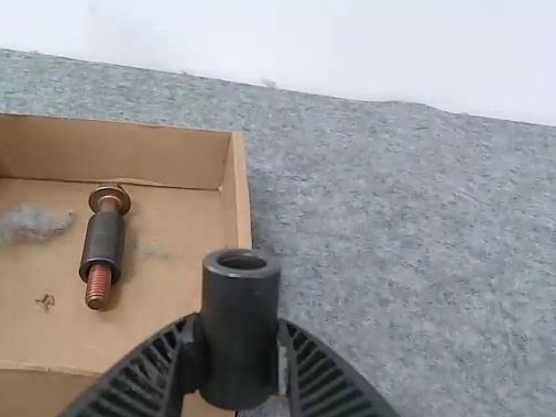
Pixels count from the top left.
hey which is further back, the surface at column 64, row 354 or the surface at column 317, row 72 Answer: The surface at column 317, row 72
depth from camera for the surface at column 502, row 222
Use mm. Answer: Approx. 362 mm
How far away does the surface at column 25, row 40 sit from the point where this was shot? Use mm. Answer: Approx. 469 mm
